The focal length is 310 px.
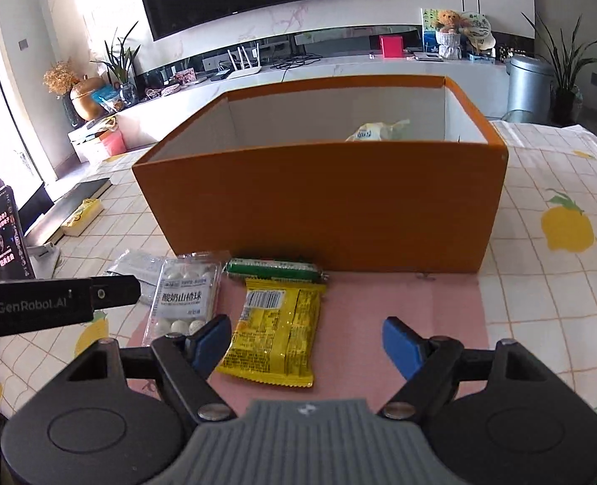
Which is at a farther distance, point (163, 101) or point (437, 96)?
point (163, 101)

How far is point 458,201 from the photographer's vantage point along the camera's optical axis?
0.637 feet

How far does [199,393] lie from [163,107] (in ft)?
6.818

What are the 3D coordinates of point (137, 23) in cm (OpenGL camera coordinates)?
(-110.6, 147.9, -152.2)

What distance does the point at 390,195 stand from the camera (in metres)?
0.204

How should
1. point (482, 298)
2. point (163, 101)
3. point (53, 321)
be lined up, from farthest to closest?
point (163, 101)
point (482, 298)
point (53, 321)

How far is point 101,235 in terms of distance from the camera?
1.287 ft

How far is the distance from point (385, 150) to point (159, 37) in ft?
6.817

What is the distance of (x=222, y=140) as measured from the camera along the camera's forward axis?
15.35 inches

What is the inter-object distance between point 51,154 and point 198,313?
2817 mm

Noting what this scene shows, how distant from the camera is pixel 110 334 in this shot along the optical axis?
0.254 metres

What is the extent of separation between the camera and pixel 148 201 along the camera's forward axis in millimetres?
259

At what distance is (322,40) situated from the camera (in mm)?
1571

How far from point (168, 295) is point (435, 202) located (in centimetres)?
22.2

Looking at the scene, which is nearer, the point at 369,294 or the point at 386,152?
the point at 386,152

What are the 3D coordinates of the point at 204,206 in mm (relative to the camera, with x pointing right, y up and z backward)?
(-77, 29, -249)

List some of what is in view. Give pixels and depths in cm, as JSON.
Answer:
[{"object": "yellow foil snack packet", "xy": [277, 333], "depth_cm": 21.5}]

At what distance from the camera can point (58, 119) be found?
6.380 ft
